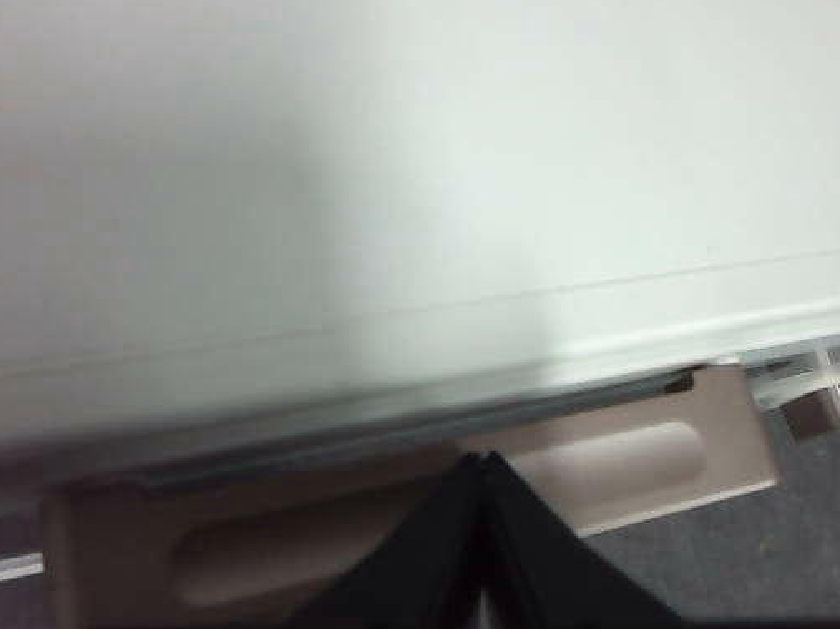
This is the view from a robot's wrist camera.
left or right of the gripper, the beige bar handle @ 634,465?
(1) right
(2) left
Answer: (1) right
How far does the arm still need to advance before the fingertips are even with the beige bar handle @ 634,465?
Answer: 2.1 centimeters
